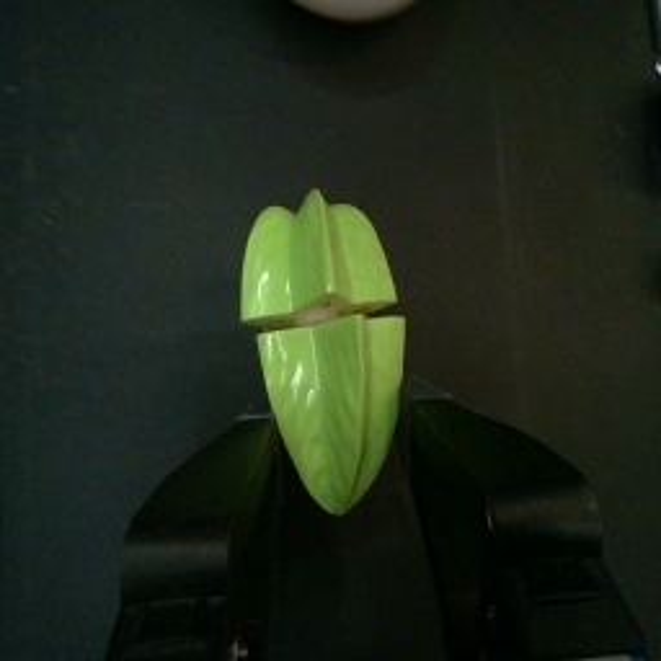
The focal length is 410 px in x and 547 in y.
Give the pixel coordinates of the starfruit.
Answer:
(324,342)

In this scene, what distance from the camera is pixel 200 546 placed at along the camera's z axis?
0.070 metres

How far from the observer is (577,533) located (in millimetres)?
71

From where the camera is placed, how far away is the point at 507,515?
0.071m

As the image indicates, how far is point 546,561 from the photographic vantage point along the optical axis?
7.1 centimetres
